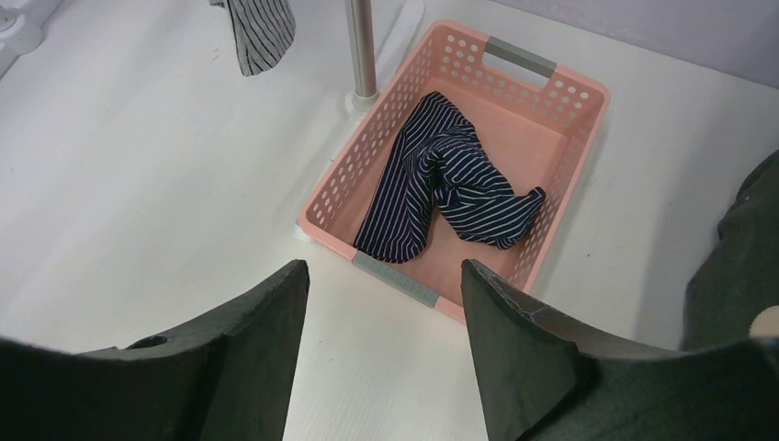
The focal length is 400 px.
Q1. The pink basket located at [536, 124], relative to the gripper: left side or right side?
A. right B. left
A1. A. right

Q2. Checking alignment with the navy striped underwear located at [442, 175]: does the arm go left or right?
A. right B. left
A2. A. right

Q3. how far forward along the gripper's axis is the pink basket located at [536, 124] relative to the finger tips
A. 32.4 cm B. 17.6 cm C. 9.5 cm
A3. A. 32.4 cm

